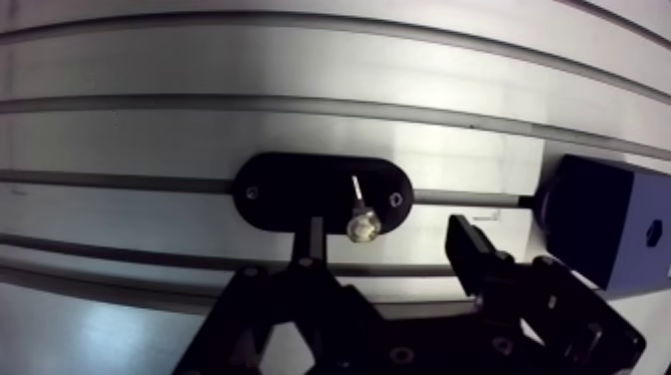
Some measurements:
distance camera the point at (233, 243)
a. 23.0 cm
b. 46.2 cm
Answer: a
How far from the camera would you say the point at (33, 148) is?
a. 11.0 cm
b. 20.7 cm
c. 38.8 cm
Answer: b
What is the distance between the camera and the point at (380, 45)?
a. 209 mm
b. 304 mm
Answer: a
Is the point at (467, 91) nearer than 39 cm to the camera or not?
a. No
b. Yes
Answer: b
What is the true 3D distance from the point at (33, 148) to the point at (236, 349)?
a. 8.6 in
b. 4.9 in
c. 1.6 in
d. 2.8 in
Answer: a
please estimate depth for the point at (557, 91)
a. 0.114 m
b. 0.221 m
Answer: b
